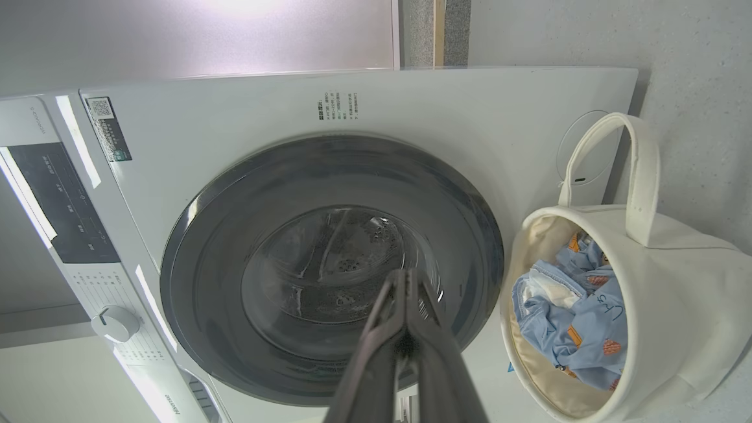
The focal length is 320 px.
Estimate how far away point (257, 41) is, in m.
1.088
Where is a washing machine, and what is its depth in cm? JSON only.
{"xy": [232, 196], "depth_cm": 36.4}
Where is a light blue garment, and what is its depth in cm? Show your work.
Position in the image: (595, 315)
Opposite edges: (555, 266), (596, 386)
Apparent size = sqrt((596 - 555)**2 + (386 - 266)**2) = 127 px
Real size ~ 15.2 cm
Distance from the camera = focal length * real size / apparent size = 320 * 15.2 / 127 = 38.3 cm
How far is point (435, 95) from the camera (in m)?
0.393
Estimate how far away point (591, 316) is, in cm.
38.8
